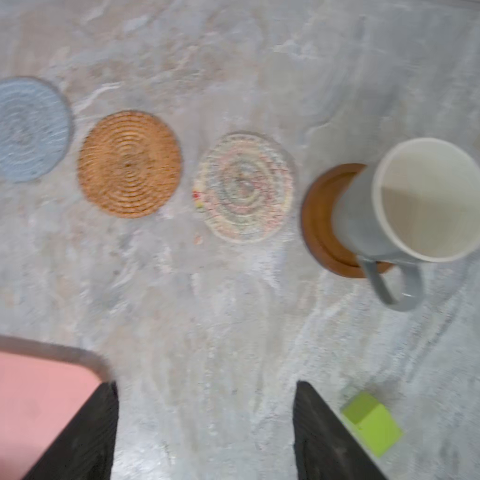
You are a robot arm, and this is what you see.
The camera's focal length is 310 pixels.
If the image is revealed gradually from the bottom up, which of the cup or the green cube seen at <376, 430> appears last? -> The cup
If the photo is trimmed a little at a time from the top, which of the cup or the green cube seen at <376, 430> gets cut off first? -> The cup
